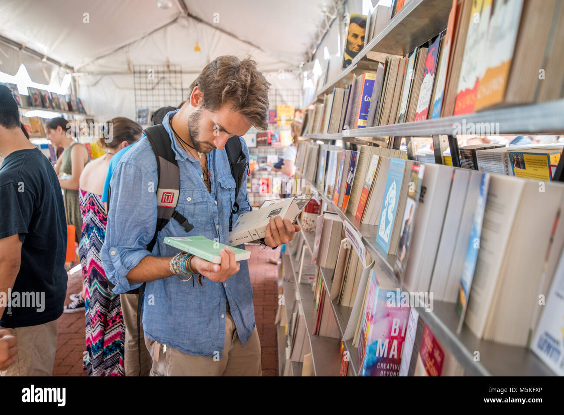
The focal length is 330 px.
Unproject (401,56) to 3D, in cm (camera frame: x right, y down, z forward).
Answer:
(55, -69, 149)

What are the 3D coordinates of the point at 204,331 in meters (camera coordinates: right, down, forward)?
(-0.33, 0.53, 1.40)

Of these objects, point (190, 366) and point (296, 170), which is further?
point (296, 170)

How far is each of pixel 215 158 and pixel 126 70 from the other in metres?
6.15

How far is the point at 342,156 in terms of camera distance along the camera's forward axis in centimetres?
167

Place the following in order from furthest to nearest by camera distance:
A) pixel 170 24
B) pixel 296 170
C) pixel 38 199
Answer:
pixel 170 24 > pixel 296 170 > pixel 38 199

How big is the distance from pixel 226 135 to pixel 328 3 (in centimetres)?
323

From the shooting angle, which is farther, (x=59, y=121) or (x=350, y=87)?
(x=59, y=121)

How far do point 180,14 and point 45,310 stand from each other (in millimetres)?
5615

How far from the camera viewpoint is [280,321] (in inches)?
136

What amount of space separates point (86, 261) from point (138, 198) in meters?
1.82

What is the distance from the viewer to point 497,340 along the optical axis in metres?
0.58

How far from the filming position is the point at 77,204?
4.03 m

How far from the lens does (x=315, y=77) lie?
408cm

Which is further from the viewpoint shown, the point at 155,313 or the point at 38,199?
the point at 38,199

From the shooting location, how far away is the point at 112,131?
113 inches

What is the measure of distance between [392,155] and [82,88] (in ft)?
23.6

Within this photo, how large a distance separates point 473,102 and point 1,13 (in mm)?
5352

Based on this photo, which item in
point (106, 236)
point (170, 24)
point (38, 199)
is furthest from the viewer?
point (170, 24)

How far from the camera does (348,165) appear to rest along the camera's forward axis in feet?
5.08

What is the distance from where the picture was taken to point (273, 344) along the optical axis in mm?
3352

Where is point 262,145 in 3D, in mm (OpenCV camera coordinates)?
(-392, -1242, 6473)

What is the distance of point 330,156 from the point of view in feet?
6.64
